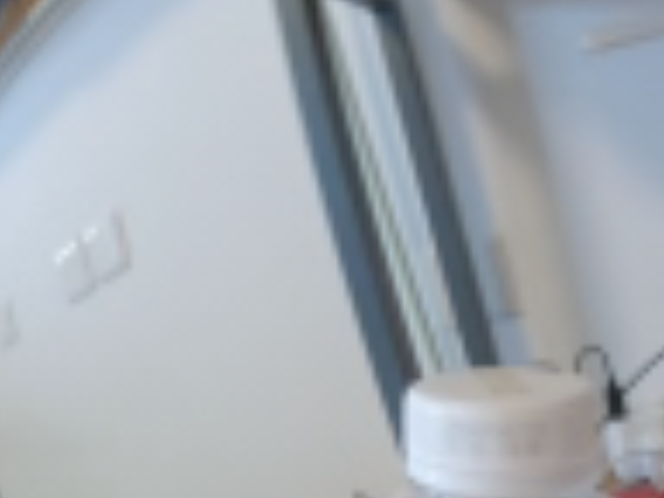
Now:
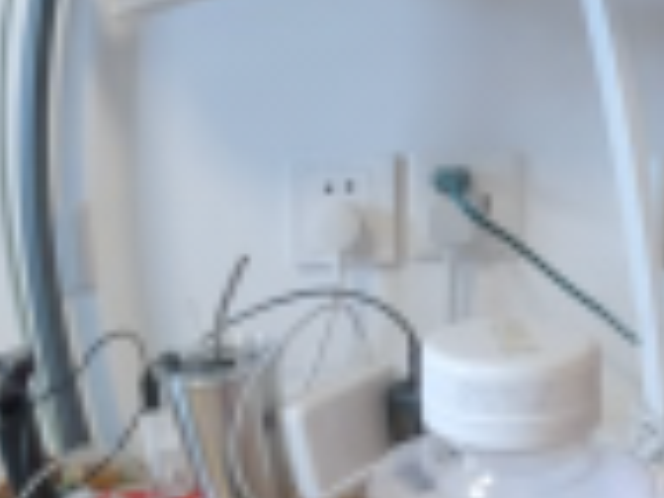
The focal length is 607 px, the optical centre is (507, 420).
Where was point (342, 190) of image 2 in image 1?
out of view
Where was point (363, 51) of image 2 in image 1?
out of view
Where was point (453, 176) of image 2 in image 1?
out of view
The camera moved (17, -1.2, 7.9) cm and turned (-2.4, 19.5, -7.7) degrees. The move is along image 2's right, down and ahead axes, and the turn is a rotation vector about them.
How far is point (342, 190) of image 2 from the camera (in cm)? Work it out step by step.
Match in image 1: out of view, so can't triangulate
Depth by eye ≈ 33.8 cm
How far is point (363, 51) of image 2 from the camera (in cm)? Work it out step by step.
Match in image 1: out of view, so can't triangulate
Depth by eye ≈ 30.9 cm
